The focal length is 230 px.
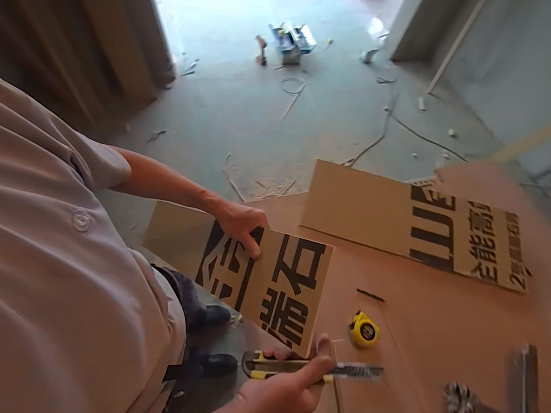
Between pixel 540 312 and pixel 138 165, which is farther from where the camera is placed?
pixel 540 312

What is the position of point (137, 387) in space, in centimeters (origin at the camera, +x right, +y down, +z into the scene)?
(-18.4, 24.2, 31.1)

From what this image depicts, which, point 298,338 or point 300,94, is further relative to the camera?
point 300,94

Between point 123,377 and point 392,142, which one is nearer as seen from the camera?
point 123,377

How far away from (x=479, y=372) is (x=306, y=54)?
7.747ft

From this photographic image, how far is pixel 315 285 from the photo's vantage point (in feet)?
1.122

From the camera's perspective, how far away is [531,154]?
5.879 feet

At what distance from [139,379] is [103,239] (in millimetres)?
194

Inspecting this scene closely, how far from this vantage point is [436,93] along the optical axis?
7.175 feet

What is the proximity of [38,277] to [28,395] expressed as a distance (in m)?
0.092

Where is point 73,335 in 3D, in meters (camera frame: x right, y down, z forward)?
(-0.192, 0.123, 0.222)

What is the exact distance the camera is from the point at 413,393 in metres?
0.740

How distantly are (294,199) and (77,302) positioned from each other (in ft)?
2.085

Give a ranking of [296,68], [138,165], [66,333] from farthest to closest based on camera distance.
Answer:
[296,68] > [138,165] > [66,333]

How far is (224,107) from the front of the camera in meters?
1.812

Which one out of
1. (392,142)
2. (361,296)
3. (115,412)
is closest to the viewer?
(115,412)

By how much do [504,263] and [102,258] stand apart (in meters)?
1.053

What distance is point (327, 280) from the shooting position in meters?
0.706

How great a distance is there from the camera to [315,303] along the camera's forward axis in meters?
0.335

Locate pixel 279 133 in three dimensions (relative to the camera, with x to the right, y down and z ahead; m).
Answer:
(0.035, -0.568, 1.806)

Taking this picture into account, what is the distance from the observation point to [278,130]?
181.3cm

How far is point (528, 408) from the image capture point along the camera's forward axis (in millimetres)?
553

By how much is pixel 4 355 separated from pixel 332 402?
642mm
